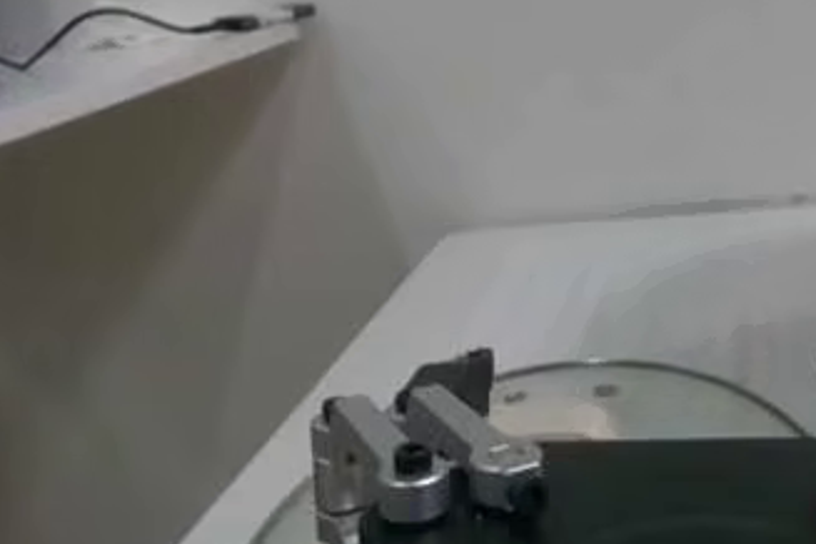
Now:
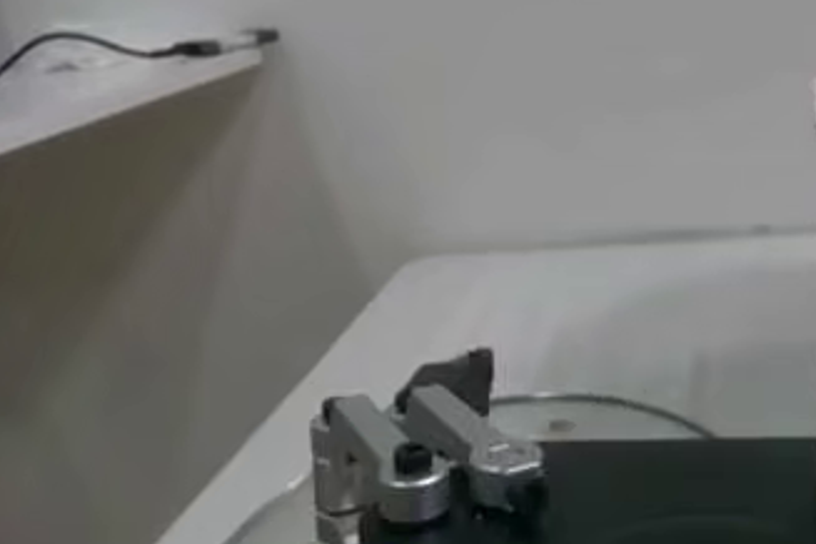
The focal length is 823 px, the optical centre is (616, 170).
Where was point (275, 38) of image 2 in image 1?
[312, 13]
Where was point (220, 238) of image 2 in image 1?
[261, 212]
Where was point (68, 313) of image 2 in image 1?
[114, 287]
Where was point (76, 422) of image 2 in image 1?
[124, 394]
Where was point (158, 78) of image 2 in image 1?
[199, 53]
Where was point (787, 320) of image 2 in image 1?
out of view
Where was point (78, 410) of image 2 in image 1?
[126, 382]
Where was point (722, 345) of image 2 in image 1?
[764, 311]
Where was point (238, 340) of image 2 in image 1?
[279, 313]
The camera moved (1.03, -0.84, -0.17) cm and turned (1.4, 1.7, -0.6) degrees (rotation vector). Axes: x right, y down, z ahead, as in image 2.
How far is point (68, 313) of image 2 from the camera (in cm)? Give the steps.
Match in image 1: (114, 287)
Lens distortion: small
With the camera's turn undone = (114, 287) rotated by (-1.4, -1.7, 0.6) degrees = (77, 304)
Parallax in x = 77 - 68 = 9 px, too small to triangulate
Depth by eye ≈ 84.7 cm
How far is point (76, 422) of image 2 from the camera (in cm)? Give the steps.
Match in image 1: (124, 394)
Lens distortion: small
With the camera's turn undone = (124, 394) rotated by (-1.4, -1.7, 0.6) degrees = (84, 415)
Parallax in x = 84 - 76 = 8 px, too small to triangulate
Depth by eye ≈ 88.9 cm
